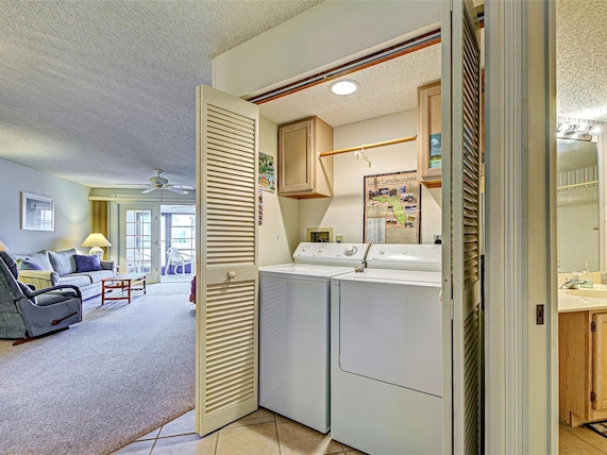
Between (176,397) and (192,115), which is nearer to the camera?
(176,397)

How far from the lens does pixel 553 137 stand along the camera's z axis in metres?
0.90

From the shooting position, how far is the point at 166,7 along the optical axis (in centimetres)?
161

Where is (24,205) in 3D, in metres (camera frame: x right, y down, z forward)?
(-4.87, -0.38, 5.15)

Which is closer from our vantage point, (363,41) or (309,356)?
(363,41)

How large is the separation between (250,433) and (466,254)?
66.0 inches

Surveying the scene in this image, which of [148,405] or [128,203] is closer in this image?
[148,405]

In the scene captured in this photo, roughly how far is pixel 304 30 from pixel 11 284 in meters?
3.95

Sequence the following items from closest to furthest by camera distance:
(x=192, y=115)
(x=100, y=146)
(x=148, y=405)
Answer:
(x=148, y=405), (x=192, y=115), (x=100, y=146)

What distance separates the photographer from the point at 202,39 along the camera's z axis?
6.22 ft

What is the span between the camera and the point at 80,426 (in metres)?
1.85

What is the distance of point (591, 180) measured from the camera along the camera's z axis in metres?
2.24

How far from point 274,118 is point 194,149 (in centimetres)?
244

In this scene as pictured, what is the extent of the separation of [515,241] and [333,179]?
6.13 feet

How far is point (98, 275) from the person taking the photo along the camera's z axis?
582 cm

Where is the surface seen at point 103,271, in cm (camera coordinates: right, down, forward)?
(-420, 93, 616)

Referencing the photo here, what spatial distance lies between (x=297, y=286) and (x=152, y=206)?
6.98 metres

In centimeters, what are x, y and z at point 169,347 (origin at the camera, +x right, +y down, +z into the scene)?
(-146, 130, 318)

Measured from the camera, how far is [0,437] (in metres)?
1.77

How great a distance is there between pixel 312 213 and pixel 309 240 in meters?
0.26

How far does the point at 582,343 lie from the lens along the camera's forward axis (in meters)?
1.84

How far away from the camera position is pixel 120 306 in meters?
5.02

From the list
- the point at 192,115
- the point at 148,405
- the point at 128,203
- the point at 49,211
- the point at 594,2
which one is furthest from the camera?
the point at 128,203
